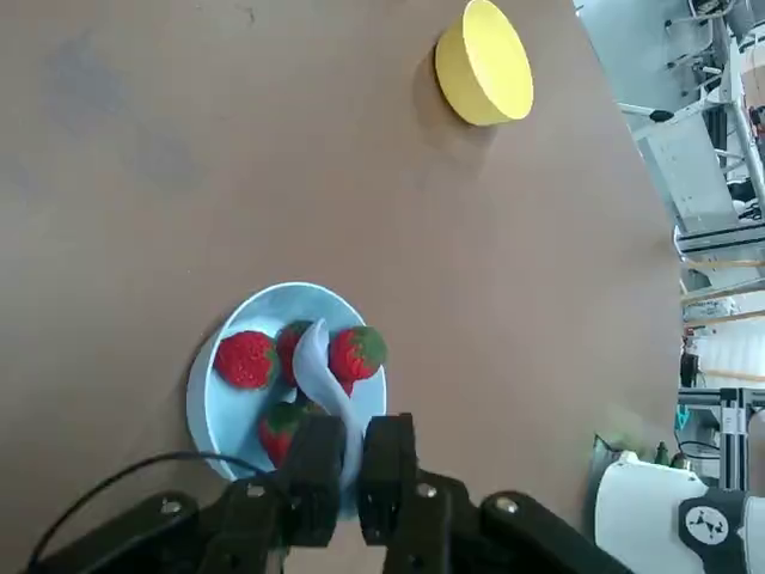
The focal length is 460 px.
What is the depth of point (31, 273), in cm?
21.1
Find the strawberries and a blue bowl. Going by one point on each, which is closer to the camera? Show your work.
Strawberries: at (245, 359), depth ≈ 24.5 cm
Blue bowl: at (201, 405), depth ≈ 21.9 cm
Compare the depths: 21.9 < 24.5
Closer to the camera: blue bowl
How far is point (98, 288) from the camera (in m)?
0.228
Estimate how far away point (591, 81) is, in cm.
74.6
